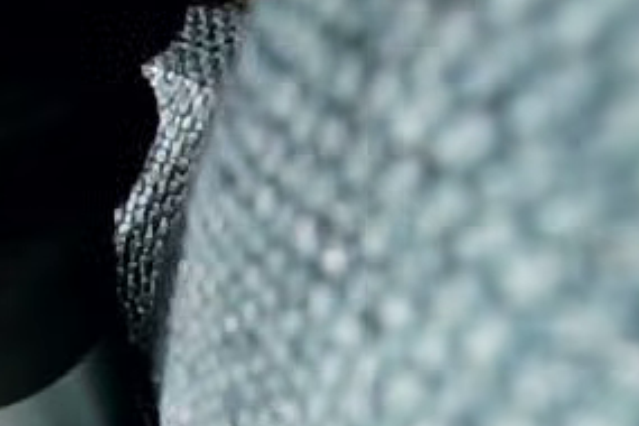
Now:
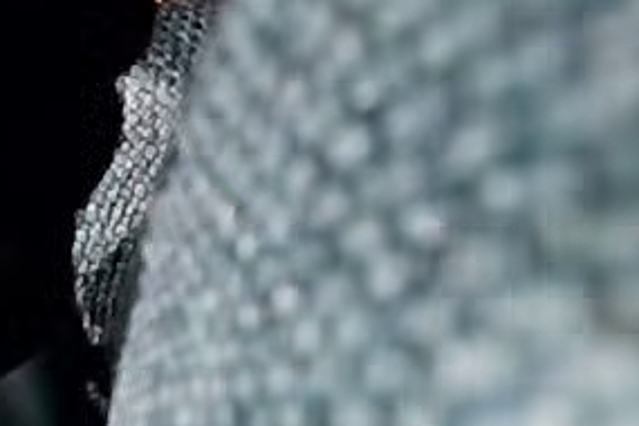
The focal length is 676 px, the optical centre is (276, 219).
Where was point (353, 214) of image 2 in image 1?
moved
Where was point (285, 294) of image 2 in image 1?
moved
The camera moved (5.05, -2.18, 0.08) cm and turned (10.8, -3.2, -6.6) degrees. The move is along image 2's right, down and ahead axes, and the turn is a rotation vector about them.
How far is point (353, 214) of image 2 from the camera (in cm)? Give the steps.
In image 1: it moved, so can't triangulate
Depth ≈ 2.8 cm
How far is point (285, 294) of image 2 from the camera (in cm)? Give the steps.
In image 1: it moved, so can't triangulate
Depth ≈ 3.0 cm
